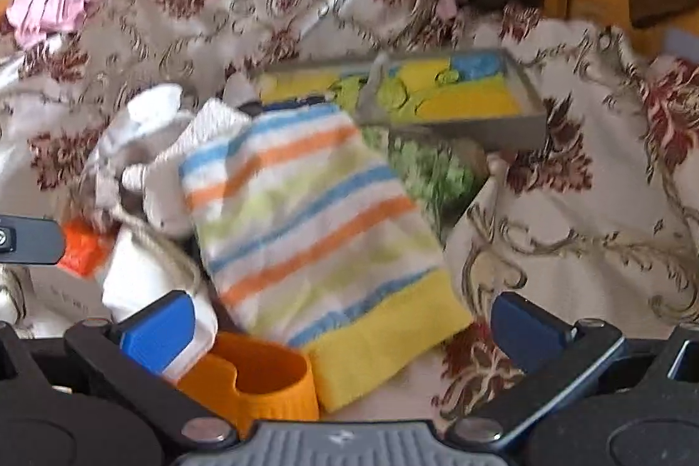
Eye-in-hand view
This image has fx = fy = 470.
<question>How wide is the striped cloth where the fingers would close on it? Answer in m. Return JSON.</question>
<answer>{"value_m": 0.119}</answer>
